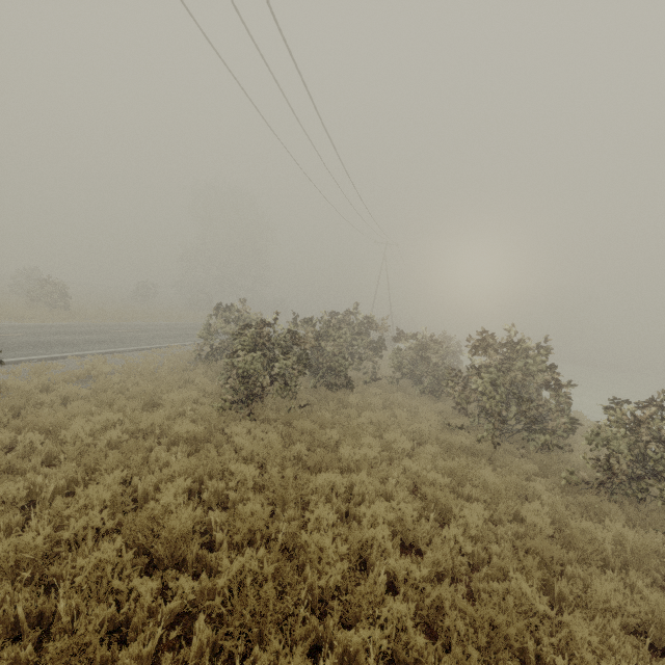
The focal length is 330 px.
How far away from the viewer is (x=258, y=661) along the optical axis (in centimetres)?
322

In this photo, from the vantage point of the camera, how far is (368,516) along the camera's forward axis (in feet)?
17.5

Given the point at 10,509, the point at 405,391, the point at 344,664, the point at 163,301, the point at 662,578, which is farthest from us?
the point at 163,301

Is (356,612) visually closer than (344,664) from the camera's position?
No

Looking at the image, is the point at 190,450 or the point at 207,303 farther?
the point at 207,303

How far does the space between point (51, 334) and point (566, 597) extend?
65.4ft

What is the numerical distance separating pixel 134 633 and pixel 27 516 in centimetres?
289

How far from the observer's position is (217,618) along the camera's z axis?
12.5 ft

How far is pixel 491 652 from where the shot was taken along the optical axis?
145 inches

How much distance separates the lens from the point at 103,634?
3184mm

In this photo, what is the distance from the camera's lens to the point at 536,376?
9.88m

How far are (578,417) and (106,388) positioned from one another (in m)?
18.5

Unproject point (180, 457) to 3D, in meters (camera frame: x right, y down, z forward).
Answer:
(-2.92, 2.40, 6.37)

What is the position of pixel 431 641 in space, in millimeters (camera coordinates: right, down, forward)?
(1084, 3376, 3631)

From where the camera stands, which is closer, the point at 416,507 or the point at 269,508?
the point at 269,508

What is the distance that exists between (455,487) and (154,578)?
19.3 ft

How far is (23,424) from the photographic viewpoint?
6895 mm

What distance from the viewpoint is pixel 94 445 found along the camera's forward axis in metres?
6.91

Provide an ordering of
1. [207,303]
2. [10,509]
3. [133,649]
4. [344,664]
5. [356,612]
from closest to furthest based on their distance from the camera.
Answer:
[133,649], [344,664], [356,612], [10,509], [207,303]

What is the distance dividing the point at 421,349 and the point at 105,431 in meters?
11.6

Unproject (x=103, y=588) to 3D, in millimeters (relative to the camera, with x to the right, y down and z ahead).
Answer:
(-2587, 2892, 3754)

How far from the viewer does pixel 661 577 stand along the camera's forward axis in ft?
18.8
